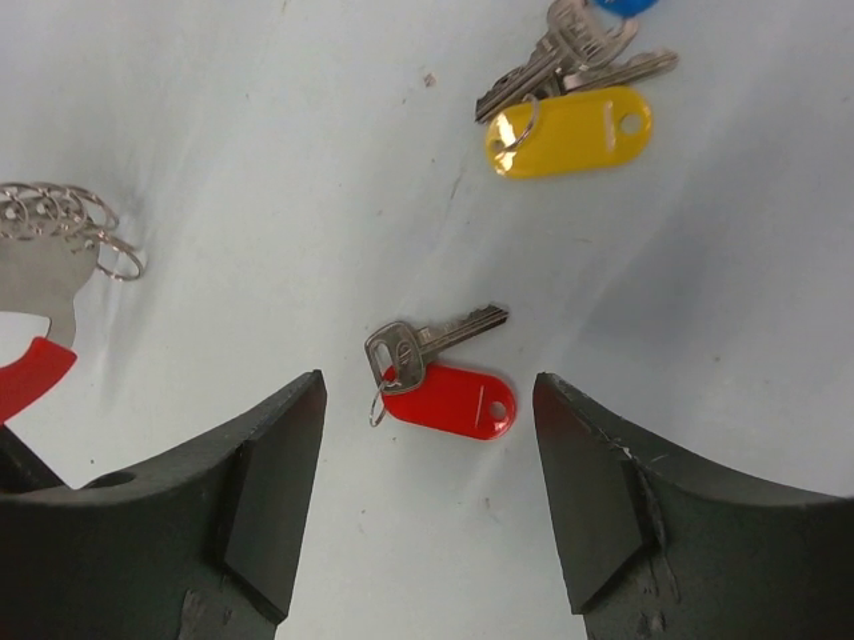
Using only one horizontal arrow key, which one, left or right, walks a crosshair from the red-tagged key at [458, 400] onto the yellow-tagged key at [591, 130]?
right
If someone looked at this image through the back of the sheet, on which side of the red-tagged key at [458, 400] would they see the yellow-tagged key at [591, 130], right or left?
left
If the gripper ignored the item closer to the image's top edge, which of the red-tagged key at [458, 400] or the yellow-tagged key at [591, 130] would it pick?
the red-tagged key
